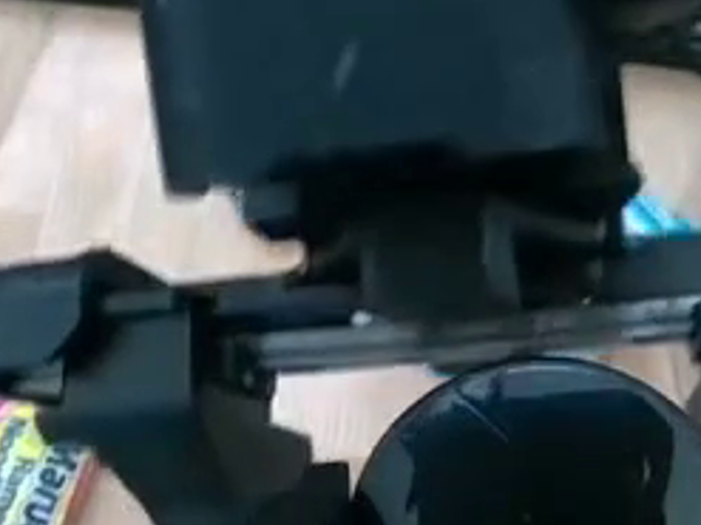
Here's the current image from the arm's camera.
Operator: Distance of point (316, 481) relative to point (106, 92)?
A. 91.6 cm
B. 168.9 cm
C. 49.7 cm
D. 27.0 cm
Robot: C.
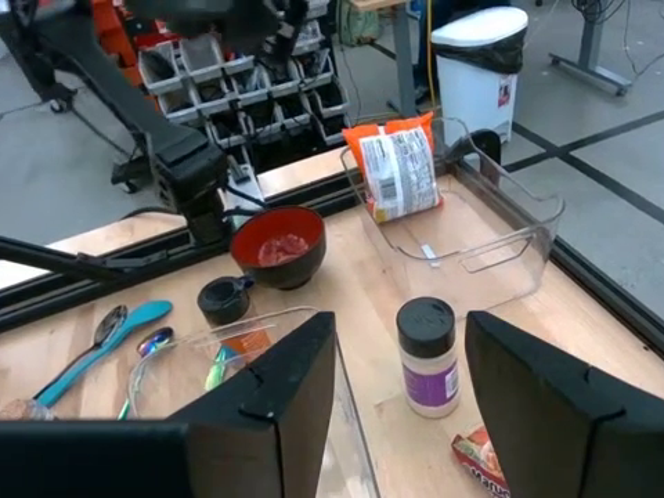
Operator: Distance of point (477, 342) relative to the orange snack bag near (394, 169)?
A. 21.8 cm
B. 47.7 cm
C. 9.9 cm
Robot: B.
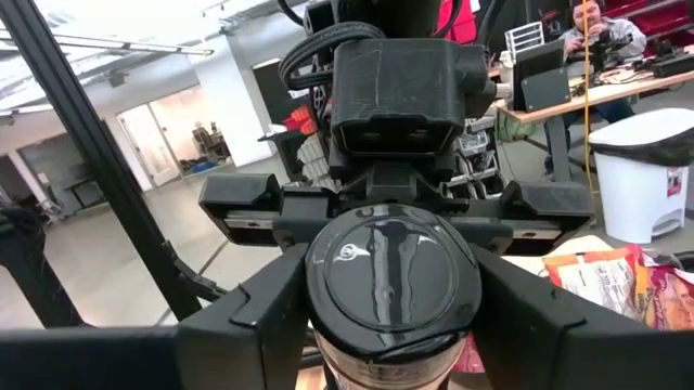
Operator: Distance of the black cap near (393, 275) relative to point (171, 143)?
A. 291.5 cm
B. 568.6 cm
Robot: B.
